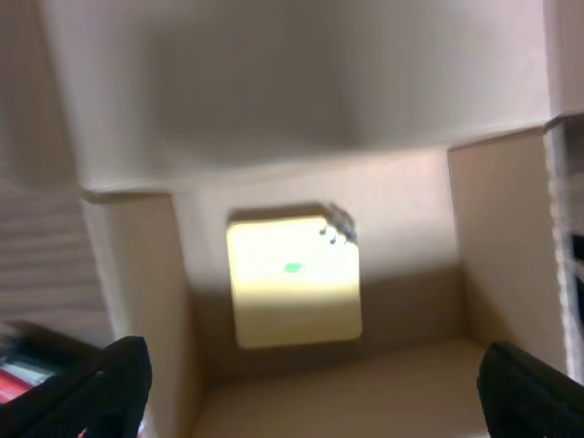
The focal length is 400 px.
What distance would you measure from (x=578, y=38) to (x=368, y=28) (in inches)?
3.04

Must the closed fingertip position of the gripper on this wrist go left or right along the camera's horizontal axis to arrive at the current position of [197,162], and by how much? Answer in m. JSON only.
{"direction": "left", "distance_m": 0.039}

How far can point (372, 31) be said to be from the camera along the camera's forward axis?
0.143 meters

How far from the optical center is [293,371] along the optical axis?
26.6 centimetres

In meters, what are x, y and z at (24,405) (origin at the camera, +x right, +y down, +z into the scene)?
(-0.042, 0.029, 0.064)

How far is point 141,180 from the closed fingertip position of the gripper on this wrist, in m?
0.096

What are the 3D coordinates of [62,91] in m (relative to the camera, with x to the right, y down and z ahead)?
(-0.082, -0.046, 0.145)

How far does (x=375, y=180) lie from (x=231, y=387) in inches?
6.47

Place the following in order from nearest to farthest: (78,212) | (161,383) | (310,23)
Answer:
(310,23) → (161,383) → (78,212)

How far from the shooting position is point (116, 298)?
0.521 ft

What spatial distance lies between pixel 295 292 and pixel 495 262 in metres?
0.120

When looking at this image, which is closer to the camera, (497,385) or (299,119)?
(497,385)

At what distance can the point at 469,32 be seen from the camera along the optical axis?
14.5cm

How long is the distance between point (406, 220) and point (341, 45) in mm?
143

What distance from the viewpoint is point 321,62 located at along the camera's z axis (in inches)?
5.69

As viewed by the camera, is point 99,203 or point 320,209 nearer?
point 99,203

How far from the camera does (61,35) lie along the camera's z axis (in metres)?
0.144

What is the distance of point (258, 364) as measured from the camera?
264mm

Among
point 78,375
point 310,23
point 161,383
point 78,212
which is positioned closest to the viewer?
point 78,375

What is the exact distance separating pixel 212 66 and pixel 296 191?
120 millimetres

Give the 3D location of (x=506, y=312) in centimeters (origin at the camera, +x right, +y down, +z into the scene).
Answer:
(12.1, 5.3, 21.6)

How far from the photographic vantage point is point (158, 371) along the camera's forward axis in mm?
182

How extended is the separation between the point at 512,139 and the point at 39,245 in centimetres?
27.6

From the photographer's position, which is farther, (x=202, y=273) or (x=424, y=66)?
(x=202, y=273)

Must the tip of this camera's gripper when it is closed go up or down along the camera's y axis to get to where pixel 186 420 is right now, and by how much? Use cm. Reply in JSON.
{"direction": "down", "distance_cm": 7.2}

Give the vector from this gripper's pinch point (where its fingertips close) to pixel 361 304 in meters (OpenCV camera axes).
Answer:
(0.043, 0.024, 0.167)

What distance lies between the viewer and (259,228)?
0.817 ft
